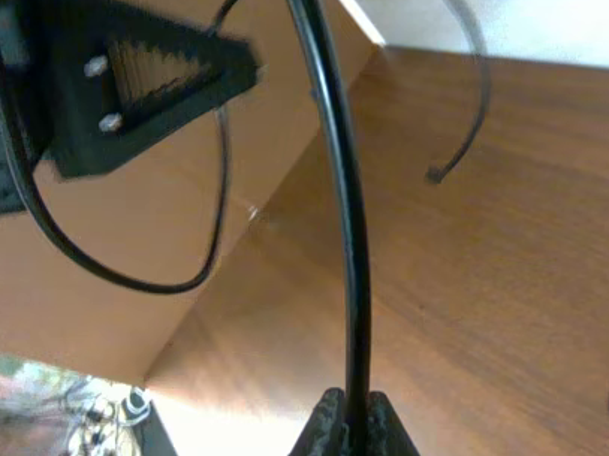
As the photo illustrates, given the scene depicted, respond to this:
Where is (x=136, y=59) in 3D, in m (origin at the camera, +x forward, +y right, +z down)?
(0.189, -0.061, -0.063)

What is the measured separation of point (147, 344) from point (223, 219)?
0.275 m

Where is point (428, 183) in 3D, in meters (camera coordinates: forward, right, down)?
(0.706, 0.185, -0.066)

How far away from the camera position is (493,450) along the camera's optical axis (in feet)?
1.535

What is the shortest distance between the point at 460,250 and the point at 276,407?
1.116 ft

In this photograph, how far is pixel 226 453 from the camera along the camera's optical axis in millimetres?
715

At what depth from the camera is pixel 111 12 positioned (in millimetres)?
178

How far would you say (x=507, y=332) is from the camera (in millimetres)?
516

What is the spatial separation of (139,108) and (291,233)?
0.672 metres

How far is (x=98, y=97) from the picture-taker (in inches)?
7.34

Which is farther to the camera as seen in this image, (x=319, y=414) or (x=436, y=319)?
(x=436, y=319)

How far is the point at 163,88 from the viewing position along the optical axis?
0.199 m

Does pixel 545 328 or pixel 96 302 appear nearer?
pixel 545 328

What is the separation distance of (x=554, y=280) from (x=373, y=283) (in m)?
0.250

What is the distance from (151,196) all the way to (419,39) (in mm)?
541

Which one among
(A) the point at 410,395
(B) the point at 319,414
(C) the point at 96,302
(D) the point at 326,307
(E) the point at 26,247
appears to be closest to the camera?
(B) the point at 319,414

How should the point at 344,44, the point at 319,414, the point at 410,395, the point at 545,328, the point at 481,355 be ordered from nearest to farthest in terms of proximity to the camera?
1. the point at 319,414
2. the point at 545,328
3. the point at 481,355
4. the point at 410,395
5. the point at 344,44

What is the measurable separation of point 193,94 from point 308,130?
2.550ft

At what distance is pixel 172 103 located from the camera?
0.200m

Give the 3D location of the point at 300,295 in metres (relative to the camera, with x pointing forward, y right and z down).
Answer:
(0.773, -0.005, 0.107)

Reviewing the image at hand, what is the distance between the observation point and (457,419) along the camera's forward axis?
50.9cm

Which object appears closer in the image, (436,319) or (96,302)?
(436,319)

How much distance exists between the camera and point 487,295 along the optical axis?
0.555 meters
